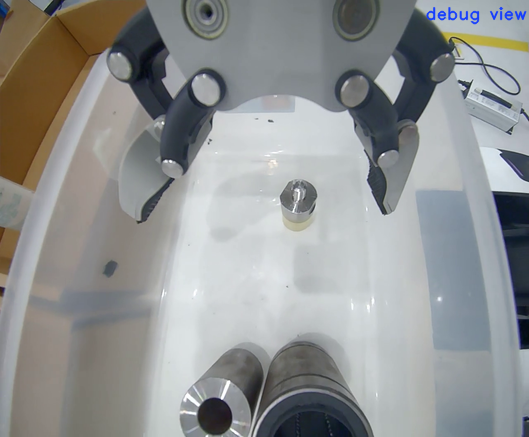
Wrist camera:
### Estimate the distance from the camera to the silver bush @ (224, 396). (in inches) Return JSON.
{"value_in": 3.8}

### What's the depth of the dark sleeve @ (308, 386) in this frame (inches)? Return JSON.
{"value_in": 3.2}

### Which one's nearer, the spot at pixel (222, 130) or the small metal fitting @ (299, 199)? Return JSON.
{"value": "small metal fitting @ (299, 199)"}

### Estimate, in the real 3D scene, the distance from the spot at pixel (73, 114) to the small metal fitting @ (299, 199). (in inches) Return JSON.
{"value_in": 5.4}

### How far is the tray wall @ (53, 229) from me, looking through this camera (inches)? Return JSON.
{"value_in": 3.4}

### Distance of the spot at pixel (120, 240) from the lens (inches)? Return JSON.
{"value_in": 5.0}

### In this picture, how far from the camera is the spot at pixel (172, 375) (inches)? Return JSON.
{"value_in": 5.8}

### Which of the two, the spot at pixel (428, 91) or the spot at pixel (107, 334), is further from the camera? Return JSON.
{"value": "spot at pixel (107, 334)"}

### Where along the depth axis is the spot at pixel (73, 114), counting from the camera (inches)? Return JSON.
{"value_in": 3.9}

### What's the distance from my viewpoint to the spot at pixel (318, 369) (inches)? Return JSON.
{"value_in": 3.9}

